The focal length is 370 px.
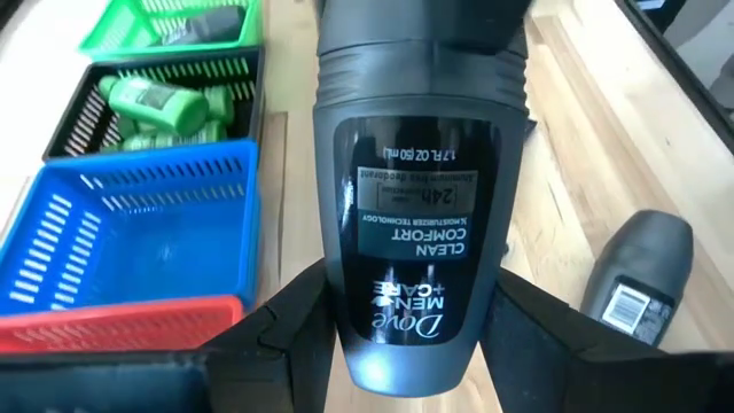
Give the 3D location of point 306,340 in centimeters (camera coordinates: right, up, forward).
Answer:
(-1.2, -2.5, 7.1)

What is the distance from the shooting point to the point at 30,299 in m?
0.228

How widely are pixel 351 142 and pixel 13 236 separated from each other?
0.266 meters

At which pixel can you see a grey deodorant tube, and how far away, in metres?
(407, 231), 0.075 metres

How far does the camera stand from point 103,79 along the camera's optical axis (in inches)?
12.19

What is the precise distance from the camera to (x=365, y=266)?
80mm

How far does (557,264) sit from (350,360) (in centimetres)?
21.3

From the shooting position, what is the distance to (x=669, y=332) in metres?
0.230

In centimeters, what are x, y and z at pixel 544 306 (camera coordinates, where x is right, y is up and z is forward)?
(3.5, -2.0, 7.5)

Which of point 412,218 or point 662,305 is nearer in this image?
point 412,218

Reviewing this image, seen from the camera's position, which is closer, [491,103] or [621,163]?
[491,103]

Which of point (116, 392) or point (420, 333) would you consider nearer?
point (116, 392)

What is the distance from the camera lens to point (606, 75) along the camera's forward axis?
35.0 cm

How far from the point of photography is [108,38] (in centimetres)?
35.6

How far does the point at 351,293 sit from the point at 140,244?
26.1 centimetres

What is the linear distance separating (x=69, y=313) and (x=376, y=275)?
0.206 m

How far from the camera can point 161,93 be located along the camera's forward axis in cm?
28.9

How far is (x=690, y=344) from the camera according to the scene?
0.225 meters
